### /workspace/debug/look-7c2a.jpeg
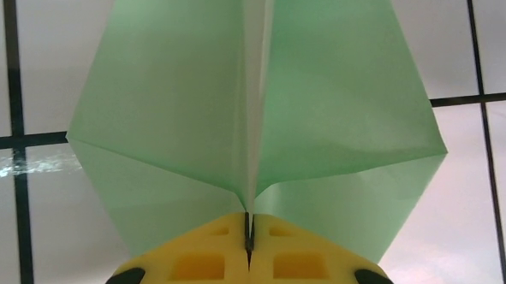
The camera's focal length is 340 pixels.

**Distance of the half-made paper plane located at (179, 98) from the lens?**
approx. 12.3 cm

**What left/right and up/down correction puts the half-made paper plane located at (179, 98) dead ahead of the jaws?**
left: 2.5 cm, up: 2.1 cm

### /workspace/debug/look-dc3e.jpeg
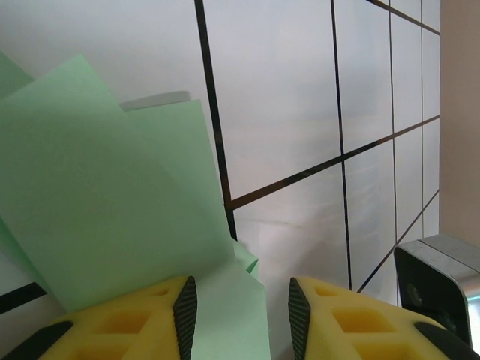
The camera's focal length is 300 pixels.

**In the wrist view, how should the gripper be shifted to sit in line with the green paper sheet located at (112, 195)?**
left: 3.4 cm, up: 3.6 cm

